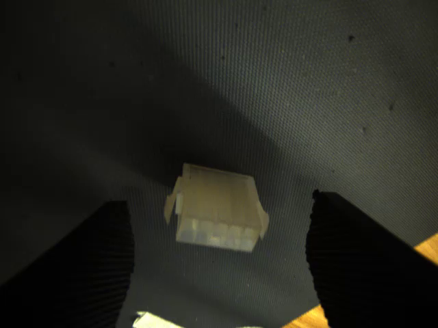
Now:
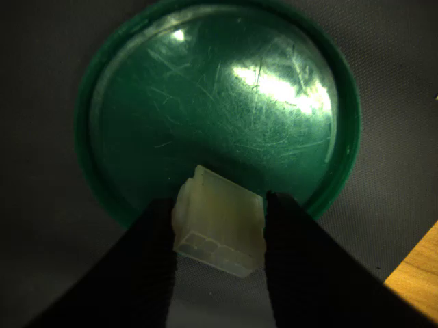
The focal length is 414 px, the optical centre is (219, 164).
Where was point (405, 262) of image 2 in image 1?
out of view
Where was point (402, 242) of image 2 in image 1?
out of view
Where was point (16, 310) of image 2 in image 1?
out of view
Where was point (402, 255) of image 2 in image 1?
out of view
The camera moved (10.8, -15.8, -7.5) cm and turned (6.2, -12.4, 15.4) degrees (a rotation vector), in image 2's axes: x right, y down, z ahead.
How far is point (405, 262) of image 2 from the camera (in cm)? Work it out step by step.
Match in image 1: out of view, so can't triangulate
Estimated depth ≈ 19.8 cm
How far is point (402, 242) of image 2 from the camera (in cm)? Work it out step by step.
Match in image 1: out of view, so can't triangulate
Estimated depth ≈ 19.0 cm
